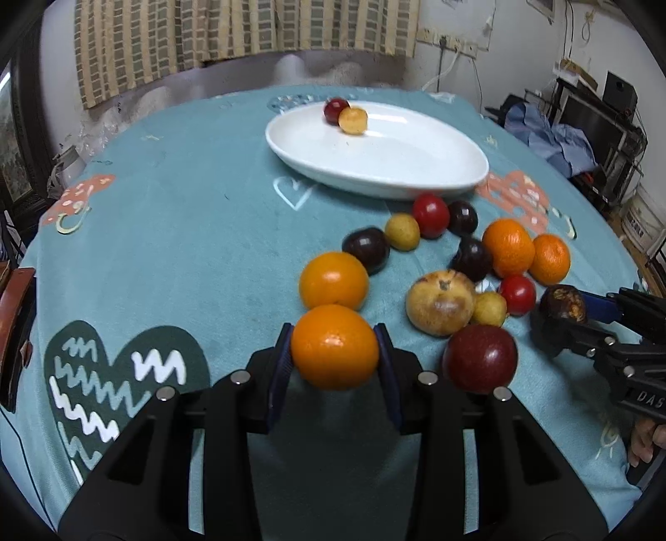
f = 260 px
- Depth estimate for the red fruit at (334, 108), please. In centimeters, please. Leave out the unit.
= 30.2
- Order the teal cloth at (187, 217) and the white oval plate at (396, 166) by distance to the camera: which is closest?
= teal cloth
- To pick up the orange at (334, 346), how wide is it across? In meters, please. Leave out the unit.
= 0.036
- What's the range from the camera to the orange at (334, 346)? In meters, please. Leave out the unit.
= 0.093
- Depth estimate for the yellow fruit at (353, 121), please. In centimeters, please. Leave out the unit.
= 29.1
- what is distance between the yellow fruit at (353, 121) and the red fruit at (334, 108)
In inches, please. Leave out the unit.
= 1.5
